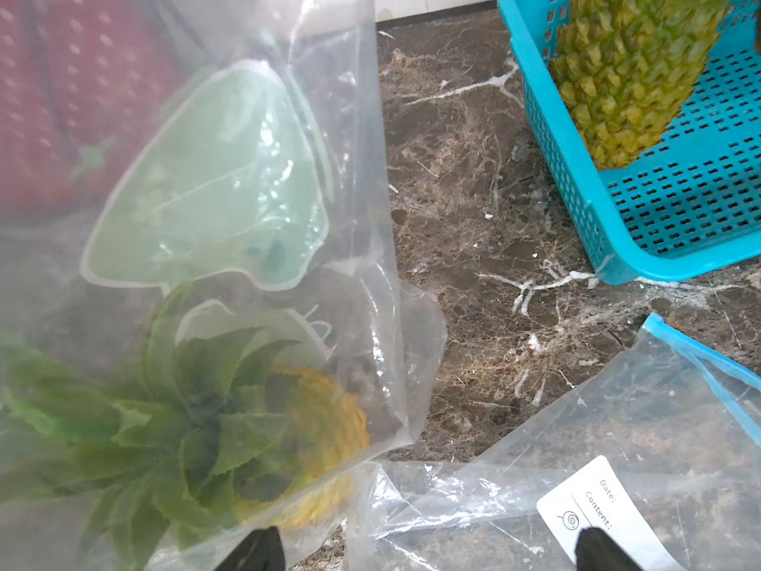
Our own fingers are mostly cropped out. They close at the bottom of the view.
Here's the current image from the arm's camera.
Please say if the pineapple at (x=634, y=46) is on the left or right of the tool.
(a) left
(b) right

b

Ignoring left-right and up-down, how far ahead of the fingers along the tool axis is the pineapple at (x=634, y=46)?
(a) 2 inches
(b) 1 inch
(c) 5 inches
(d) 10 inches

d

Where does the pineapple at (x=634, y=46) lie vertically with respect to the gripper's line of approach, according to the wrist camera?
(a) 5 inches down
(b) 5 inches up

b

